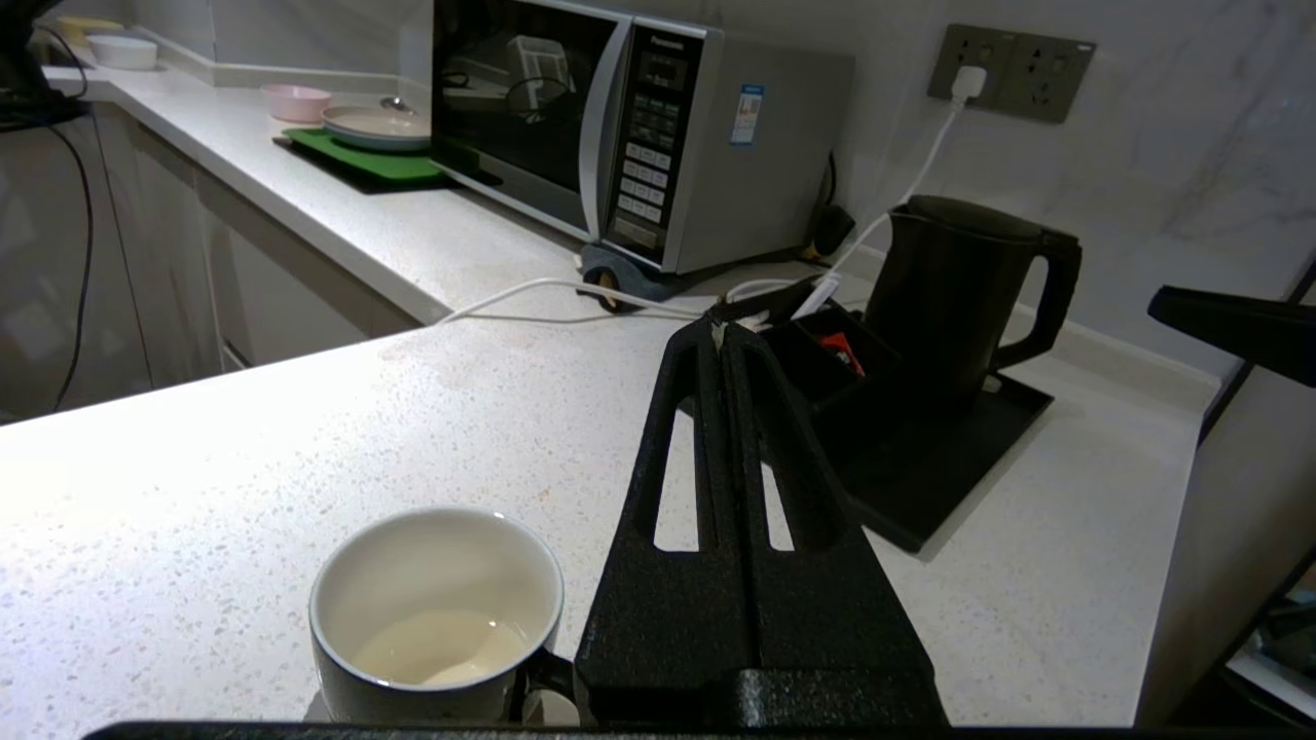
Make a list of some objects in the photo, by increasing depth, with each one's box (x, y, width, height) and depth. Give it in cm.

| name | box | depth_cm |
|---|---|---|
| white mug | [309, 508, 263, 217] | 30.3 |
| black tray | [829, 374, 225, 179] | 53.7 |
| black electric kettle | [864, 196, 218, 210] | 58.4 |
| silver microwave oven | [431, 0, 422, 273] | 70.9 |
| wall power outlet | [927, 24, 169, 99] | 78.9 |
| white plug | [951, 66, 36, 35] | 81.2 |
| green cutting board | [284, 128, 160, 54] | 98.8 |
| shallow ceramic bowl | [322, 107, 109, 45] | 105.7 |
| pink bowl | [261, 84, 71, 39] | 118.3 |
| white bowl | [87, 35, 71, 35] | 133.8 |

